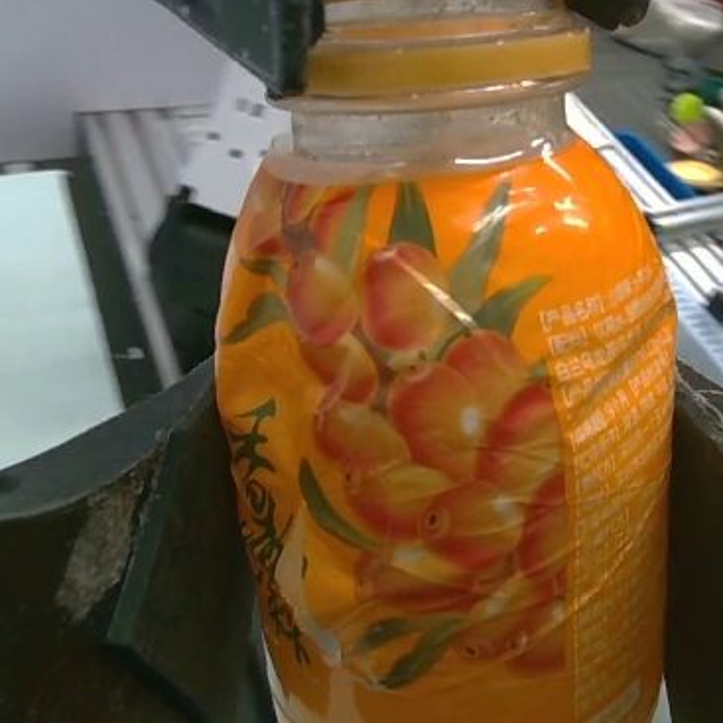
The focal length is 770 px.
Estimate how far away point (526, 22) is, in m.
0.098
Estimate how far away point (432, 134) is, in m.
0.092
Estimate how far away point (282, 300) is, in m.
0.093
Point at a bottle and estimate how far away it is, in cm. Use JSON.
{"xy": [446, 328], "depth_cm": 8.6}
